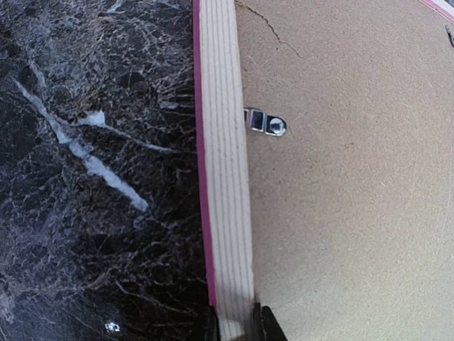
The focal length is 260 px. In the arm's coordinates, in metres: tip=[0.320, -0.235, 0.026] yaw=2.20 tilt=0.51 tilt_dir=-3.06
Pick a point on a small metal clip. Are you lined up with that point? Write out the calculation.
Small metal clip: at (257, 120)
Where the gripper would land: (230, 309)
Error right in the image ≈ 0.012 m
Error up in the image ≈ 0.078 m
Image right, in the arm's axes = (cos(yaw), sin(yaw)) = (cos(2.20), sin(2.20)) = (-0.589, 0.808)
Image up, in the arm's axes = (-sin(yaw), cos(yaw)) = (-0.808, -0.589)
Move = error right × image right + error up × image up = 0.012 × (-0.589, 0.808) + 0.078 × (-0.808, -0.589) = (-0.070, -0.036) m
Target = tip + move = (0.320, -0.235) + (-0.070, -0.036) = (0.250, -0.271) m
Distance to move = √((-0.070)² + (-0.036)²) = 0.079 m
Lined up (within 0.02 m)? 0.079 ≥ 0.02, so no
